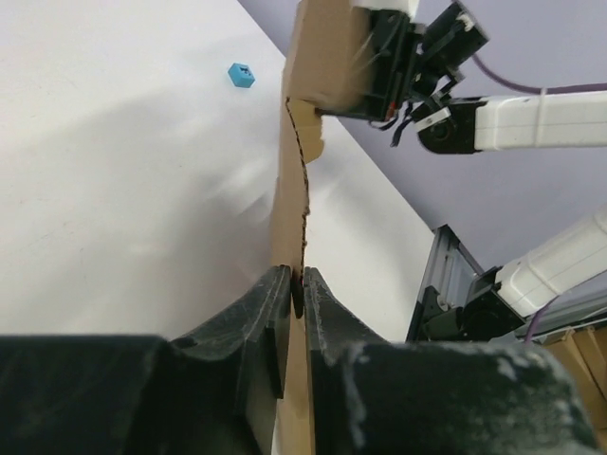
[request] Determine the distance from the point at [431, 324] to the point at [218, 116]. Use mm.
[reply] 435
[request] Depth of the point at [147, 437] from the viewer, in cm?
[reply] 3.2
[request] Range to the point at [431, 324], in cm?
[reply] 56.6
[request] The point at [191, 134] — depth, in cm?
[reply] 45.3
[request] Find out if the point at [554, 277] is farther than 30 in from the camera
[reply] no
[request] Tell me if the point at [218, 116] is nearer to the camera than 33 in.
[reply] yes
